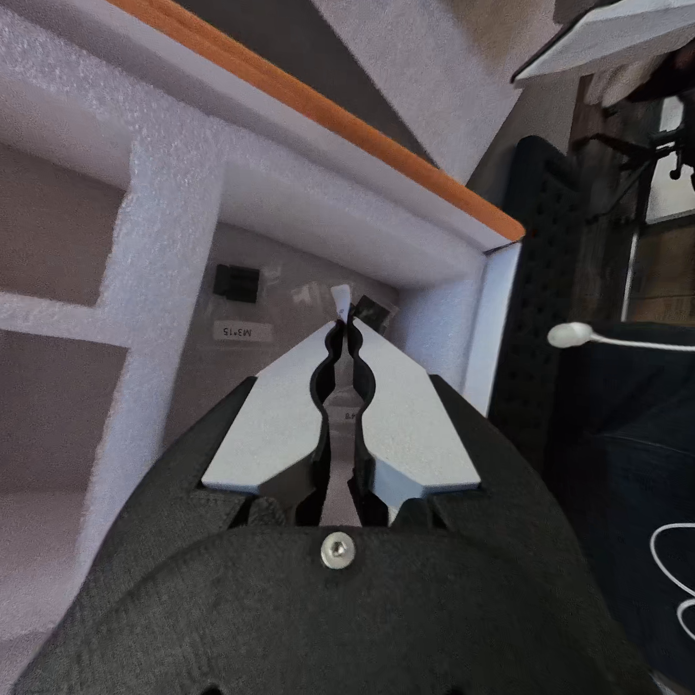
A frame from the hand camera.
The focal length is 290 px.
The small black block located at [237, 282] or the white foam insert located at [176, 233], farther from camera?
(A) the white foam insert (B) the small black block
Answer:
(B) the small black block
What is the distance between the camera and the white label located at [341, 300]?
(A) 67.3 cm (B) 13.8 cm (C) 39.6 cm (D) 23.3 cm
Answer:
(B) 13.8 cm
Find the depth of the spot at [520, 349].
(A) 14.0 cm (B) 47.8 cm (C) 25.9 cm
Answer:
(C) 25.9 cm
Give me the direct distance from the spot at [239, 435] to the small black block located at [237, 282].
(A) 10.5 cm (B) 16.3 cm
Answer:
(A) 10.5 cm
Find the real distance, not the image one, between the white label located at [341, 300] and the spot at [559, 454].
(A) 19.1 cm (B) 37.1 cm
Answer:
(B) 37.1 cm
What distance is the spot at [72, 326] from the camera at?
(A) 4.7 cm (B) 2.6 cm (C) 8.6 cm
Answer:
(C) 8.6 cm
